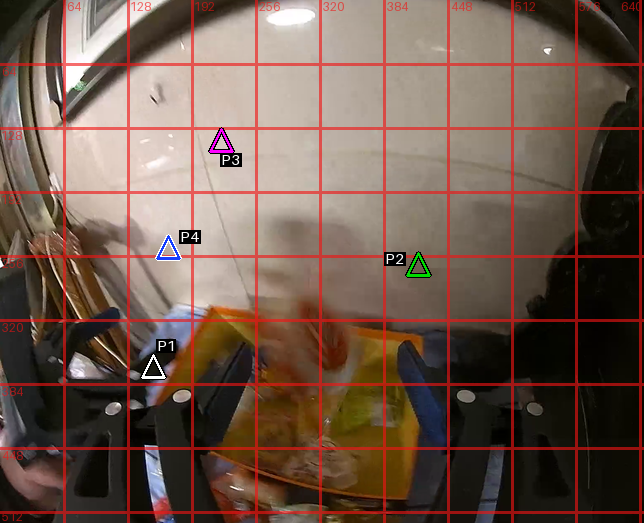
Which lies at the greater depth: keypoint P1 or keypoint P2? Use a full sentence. Of keypoint P1 and keypoint P2, the more distant from the viewpoint is keypoint P2.
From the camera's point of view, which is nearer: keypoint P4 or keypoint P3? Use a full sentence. Comparing keypoint P4 with keypoint P3, the nearer to the camera is keypoint P3.
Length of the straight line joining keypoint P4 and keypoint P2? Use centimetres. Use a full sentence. The distance separating keypoint P4 and keypoint P2 is roughly 46.0 centimetres.
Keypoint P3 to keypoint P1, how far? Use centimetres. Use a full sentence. Keypoint P1 lies at a distance from keypoint P3 of about 28.5 centimetres.
